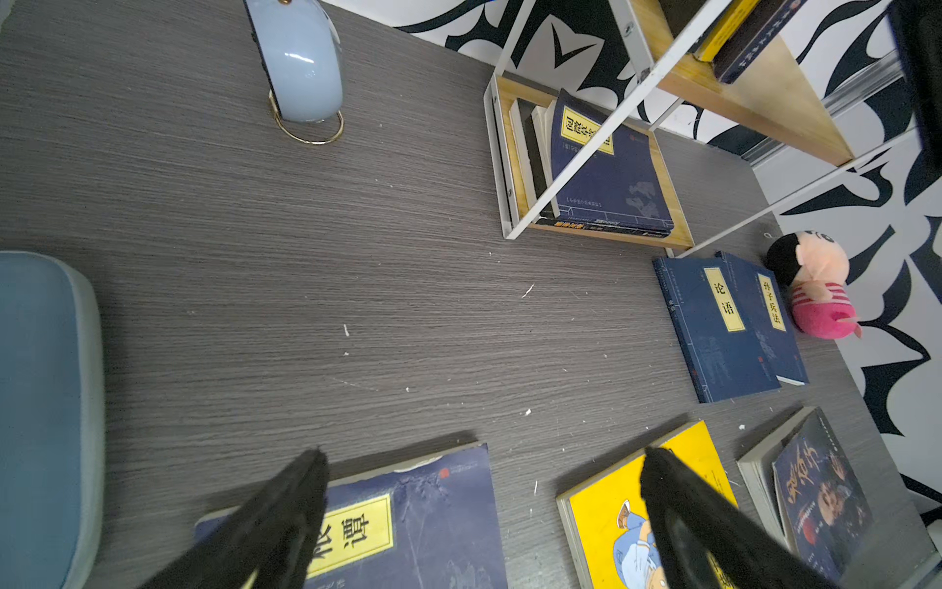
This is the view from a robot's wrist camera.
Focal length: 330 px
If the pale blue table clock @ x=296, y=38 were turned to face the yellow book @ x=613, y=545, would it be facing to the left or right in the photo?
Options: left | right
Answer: right
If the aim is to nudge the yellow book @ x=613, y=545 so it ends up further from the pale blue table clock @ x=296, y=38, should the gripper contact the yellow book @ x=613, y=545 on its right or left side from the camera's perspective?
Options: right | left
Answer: left
